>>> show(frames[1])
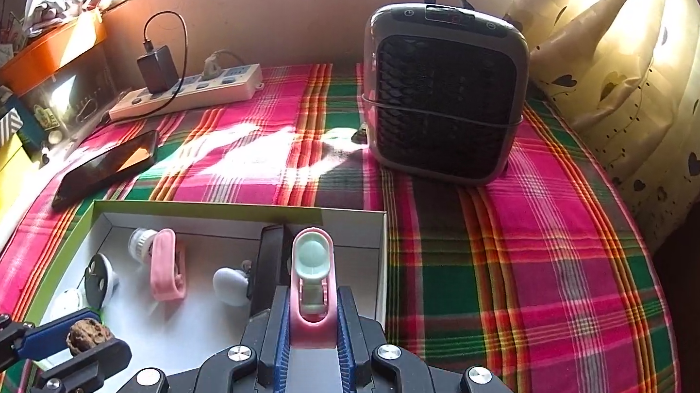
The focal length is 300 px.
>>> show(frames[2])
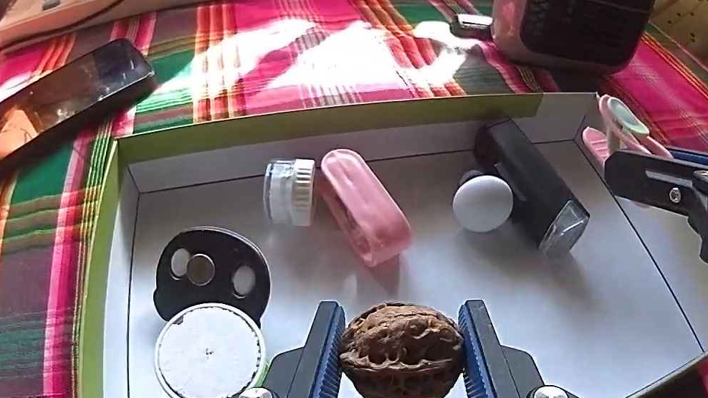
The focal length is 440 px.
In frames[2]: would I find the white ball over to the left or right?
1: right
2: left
1: right
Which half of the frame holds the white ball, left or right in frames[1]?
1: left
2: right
1: left
